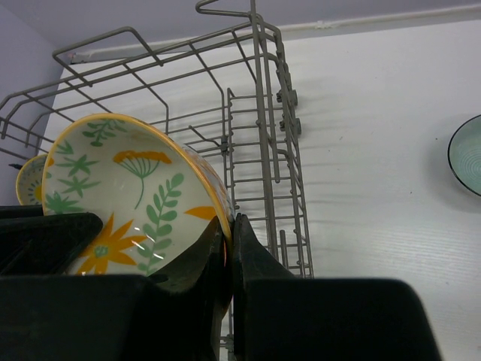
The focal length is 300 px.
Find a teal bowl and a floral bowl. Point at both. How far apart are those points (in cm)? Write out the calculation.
Teal bowl: pixel (464, 144), depth ≈ 36.7 cm
Floral bowl: pixel (155, 195), depth ≈ 18.5 cm
Difference in the image plane ≈ 33.7 cm
Depth difference = 36.7 - 18.5 = 18.2 cm
Distance = √(difference in the image plane² + depth difference²) = √(33.7² + 18.2²) = 38.3 cm
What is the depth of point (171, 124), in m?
0.544
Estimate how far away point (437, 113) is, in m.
0.421
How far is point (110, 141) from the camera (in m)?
0.154
